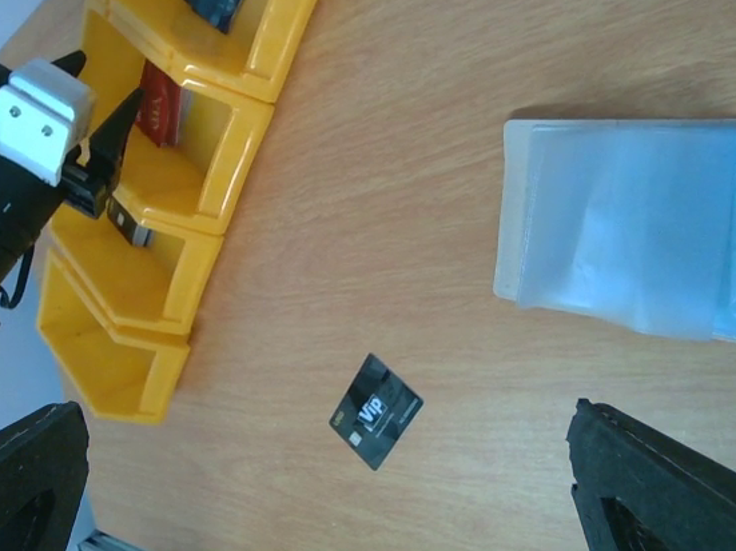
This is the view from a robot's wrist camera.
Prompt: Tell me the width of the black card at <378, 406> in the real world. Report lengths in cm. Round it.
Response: 5

